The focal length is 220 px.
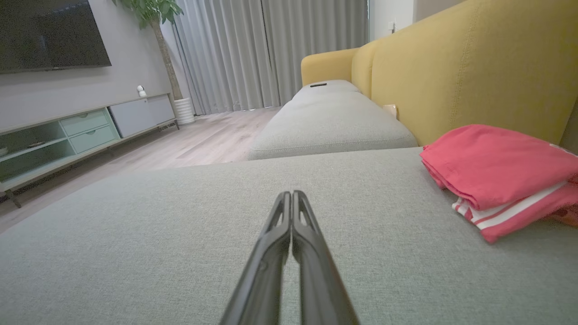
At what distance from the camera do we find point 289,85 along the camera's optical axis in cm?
371.3

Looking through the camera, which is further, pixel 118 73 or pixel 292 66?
pixel 292 66

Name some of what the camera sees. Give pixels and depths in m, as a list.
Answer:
- garment [496, 169]: 0.240 m

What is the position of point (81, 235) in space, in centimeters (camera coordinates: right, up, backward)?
(-31.7, -8.5, -32.7)

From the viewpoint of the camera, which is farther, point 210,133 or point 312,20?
point 312,20

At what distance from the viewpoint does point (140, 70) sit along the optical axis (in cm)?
285.5

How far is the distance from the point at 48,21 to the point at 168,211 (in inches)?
109.16

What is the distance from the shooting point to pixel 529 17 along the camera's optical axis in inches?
16.85

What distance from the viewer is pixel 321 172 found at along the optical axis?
388 millimetres

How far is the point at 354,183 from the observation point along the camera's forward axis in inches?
13.45

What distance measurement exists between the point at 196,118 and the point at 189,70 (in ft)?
2.74

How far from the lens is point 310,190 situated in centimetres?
33.8

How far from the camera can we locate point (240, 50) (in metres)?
3.55

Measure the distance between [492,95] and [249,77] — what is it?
3751 millimetres

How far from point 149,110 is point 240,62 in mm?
1759

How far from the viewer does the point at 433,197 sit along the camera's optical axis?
0.29 m

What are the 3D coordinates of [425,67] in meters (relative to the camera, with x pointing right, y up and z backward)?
(0.407, 0.338, -0.650)

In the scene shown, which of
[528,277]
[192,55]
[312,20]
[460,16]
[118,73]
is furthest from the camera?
[192,55]
